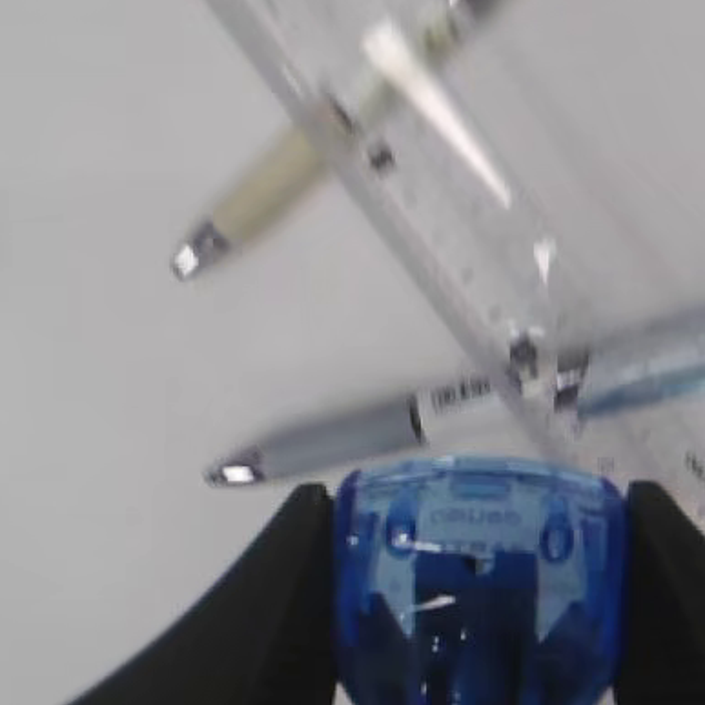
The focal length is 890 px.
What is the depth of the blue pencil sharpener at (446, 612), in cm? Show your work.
Physical size: about 3.4 cm
Edges: (336, 612), (622, 612)
Size in pixels = 622 - 336 = 286 px
Depth = focal length * physical size / size in pixels = 890 * 3.4 / 286 = 10.6 cm
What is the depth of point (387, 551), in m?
0.104
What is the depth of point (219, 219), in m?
0.207
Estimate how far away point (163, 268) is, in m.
0.219
